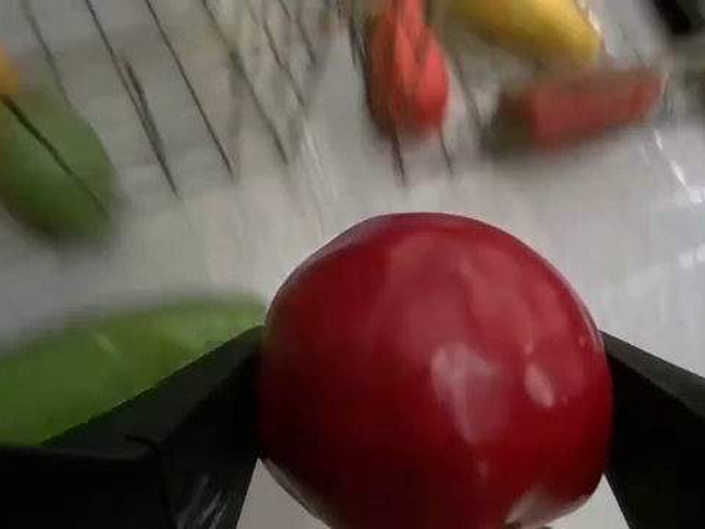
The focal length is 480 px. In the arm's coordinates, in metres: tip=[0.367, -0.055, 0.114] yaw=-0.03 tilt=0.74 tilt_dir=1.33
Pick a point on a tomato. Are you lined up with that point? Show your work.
Tomato: at (436, 382)
Where the gripper would land if it went straight down: (421, 348)
Error right in the image ≈ -0.009 m, ignoring height (the point only appears right of the landing spot because of the viewpoint)
Error up in the image ≈ -0.012 m
Image right, in the arm's axes = (cos(yaw), sin(yaw)) = (cos(-0.03), sin(-0.03)) = (1.000, -0.030)
Image up, in the arm's axes = (-sin(yaw), cos(yaw)) = (0.030, 1.000)
Move = error right · image right + error up · image up = -0.009 · (1.000, -0.030) + (-0.012) · (0.030, 1.000) = (-0.009, -0.012) m
Goal = tip + move = (0.367, -0.055) + (-0.009, -0.012) = (0.358, -0.067) m
Length of the move = √((-0.009)² + (-0.012)²) = 0.015 m
Lined up (within 0.02 m)? 0.015 < 0.02, so yes
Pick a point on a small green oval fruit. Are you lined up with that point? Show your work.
Small green oval fruit: at (52, 174)
Where the gripper would land if it went straight down: (421, 348)
Error right in the image ≈ -0.127 m
Error up in the image ≈ 0.081 m
Image right, in the arm's axes = (cos(yaw), sin(yaw)) = (cos(-0.03), sin(-0.03)) = (1.000, -0.030)
Image up, in the arm's axes = (-sin(yaw), cos(yaw)) = (0.030, 1.000)
Move = error right · image right + error up · image up = -0.127 · (1.000, -0.030) + 0.081 · (0.030, 1.000) = (-0.125, 0.085) m
Goal = tip + move = (0.367, -0.055) + (-0.125, 0.085) = (0.242, 0.030) m
Length of the move = √((-0.125)² + 0.085²) = 0.151 m
Lined up (within 0.02 m)? 0.151 ≥ 0.02, so no
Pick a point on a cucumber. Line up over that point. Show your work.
Cucumber: at (12, 398)
Where the gripper would land if it went straight down: (421, 348)
Error right in the image ≈ -0.117 m
Error up in the image ≈ -0.008 m
Image right, in the arm's axes = (cos(yaw), sin(yaw)) = (cos(-0.03), sin(-0.03)) = (1.000, -0.030)
Image up, in the arm's axes = (-sin(yaw), cos(yaw)) = (0.030, 1.000)
Move = error right · image right + error up · image up = -0.117 · (1.000, -0.030) + (-0.008) · (0.030, 1.000) = (-0.117, -0.004) m
Goal = tip + move = (0.367, -0.055) + (-0.117, -0.004) = (0.250, -0.059) m
Length of the move = √((-0.117)² + (-0.004)²) = 0.117 m
Lined up before moving (within 0.02 m)? 0.117 ≥ 0.02, so no
